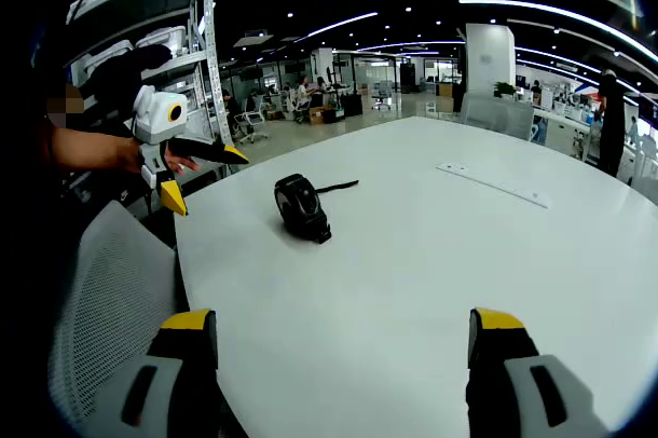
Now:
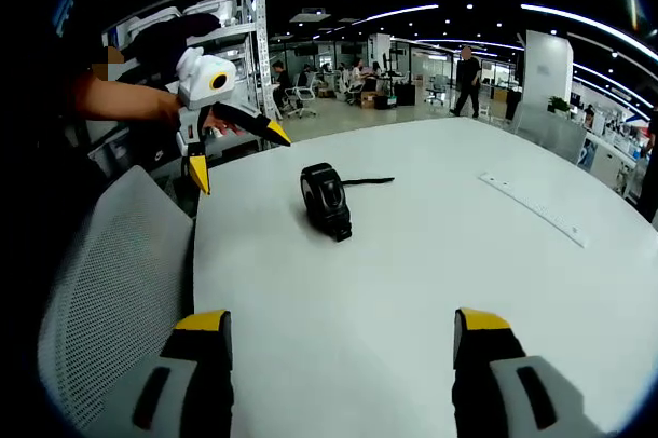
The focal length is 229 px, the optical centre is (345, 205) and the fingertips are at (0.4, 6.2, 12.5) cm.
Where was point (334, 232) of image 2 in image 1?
[315, 235]
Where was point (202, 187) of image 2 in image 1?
[178, 209]
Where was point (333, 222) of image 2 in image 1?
[313, 226]
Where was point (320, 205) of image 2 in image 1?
[299, 212]
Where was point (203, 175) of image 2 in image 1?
[178, 197]
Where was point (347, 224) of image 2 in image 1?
[326, 227]
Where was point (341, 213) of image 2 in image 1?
[318, 217]
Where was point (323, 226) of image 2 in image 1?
[301, 232]
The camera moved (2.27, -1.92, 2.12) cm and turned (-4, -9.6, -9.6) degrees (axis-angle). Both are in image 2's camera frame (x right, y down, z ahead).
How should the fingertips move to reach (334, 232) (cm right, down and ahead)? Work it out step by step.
In image 1: (315, 235)
Lens distortion: small
With the camera's turn undone = (315, 235) rotated by (4, 9.6, 9.6) degrees = (350, 217)
Parallax in x = 350 - 334 = 16 px
Pixels from centre = 350 - 345 = 5 px
Depth = (focal length × move right - pixels from centre × move ahead) / parallax = (229 × 2.27 - 5 × 2.12) / 16 = (519.83 - 10.6) / 16 = 509.23 / 16 = 31.8 cm
Right of the camera = (x - centre x) × depth / focal length = (334 - 345) × 31.8 / 229 = -1.5 cm
Down from the camera = (y - centre y) × depth / focal length = (232 - 205) × 31.8 / 229 = 3.7 cm
Offset = (right, down, depth) - fingertips = (-1.5, 3.7, 31.8) - (0.4, 6.2, 12.5) = (-1.9, -2.5, 19.3) cm
Is that point where the fingertips would close? no
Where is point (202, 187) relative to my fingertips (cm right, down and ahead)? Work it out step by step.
In image 1: (178, 209)
Lens distortion: too large to triangulate
Depth ≈ 22.9 cm
Right of the camera ≈ -16.7 cm
Down from the camera ≈ -2.1 cm
Offset = (right, down, depth) - fingertips = (-16.7, -2.1, 22.9) - (0.4, 6.2, 12.5) = (-17.1, -8.3, 10.4) cm
Is that point where the fingertips would close? no
